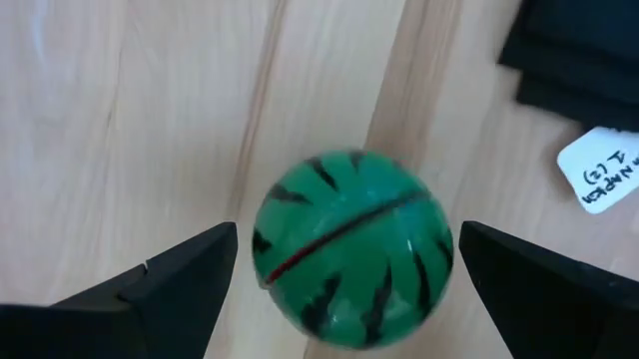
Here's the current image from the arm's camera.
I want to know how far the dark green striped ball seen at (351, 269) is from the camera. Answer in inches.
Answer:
approximately 3.1 inches
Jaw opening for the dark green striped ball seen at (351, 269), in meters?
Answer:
approximately 0.056 meters
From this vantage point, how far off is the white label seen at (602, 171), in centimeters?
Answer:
approximately 14.1 centimeters
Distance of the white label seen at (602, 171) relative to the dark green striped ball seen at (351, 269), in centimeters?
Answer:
approximately 13.4 centimeters
